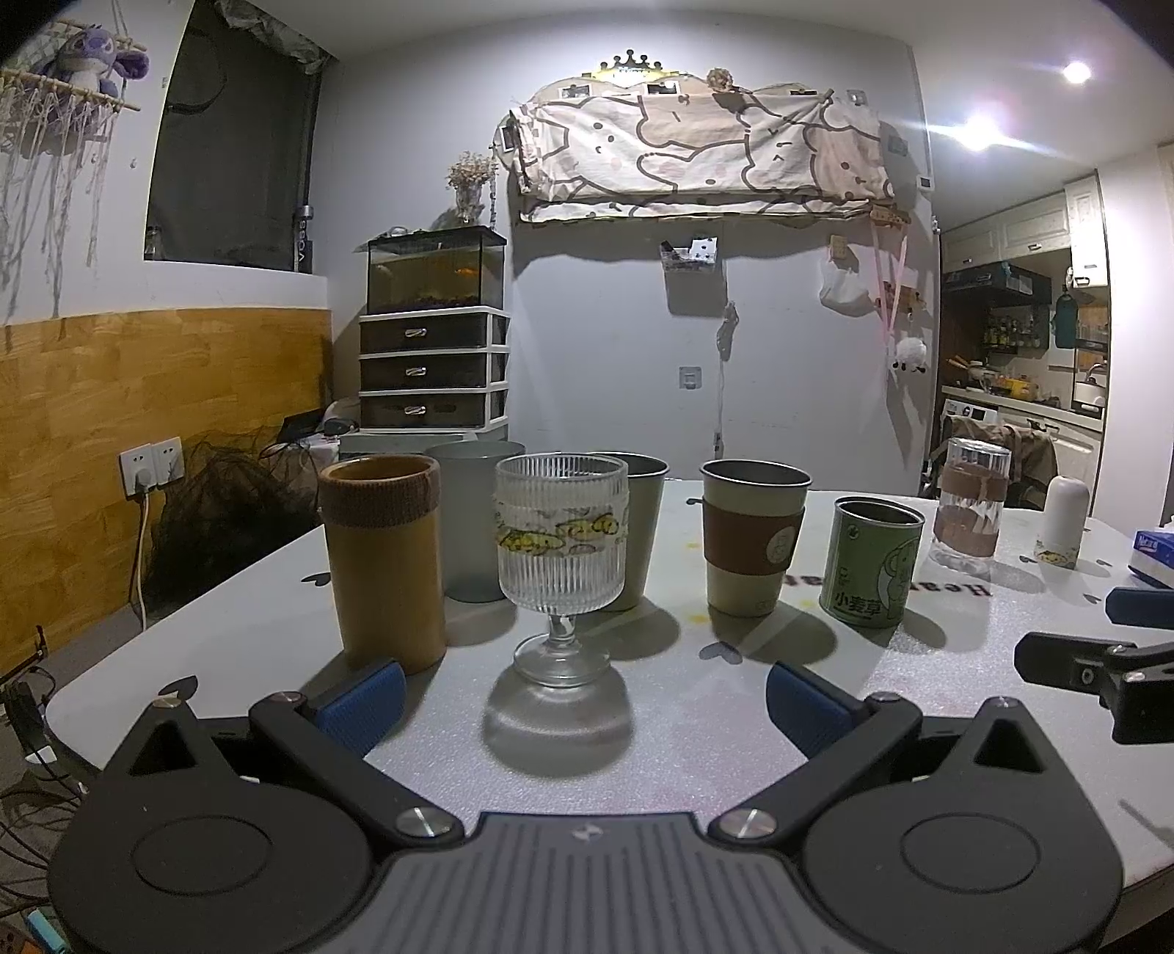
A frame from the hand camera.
toward the green tin located at x=874, y=562, the camera-relative depth direction for the fish tank located at x=437, y=268: closer
the depth move for the bamboo cup located at x=382, y=558 to reach the fish tank located at x=437, y=268, relative to the camera, is farther
With the sleeved cup located at x=753, y=544 as the reference, the bamboo cup located at x=382, y=558 lies to the left in the picture.
To place the goblet located at x=562, y=566 at the green tin located at x=874, y=562, the robot would have to move it horizontally to the right in the image.
To reach the frosted tumbler located at x=474, y=514, the green tin located at x=874, y=562 would have to move horizontally in the image, toward the left.
In image terms, the vertical direction the fish tank located at x=437, y=268 must move to reach the goblet located at x=562, y=566 is down.
Pushing the fish tank located at x=437, y=268 to the frosted tumbler located at x=474, y=514 moves it, in depth from the camera, closer
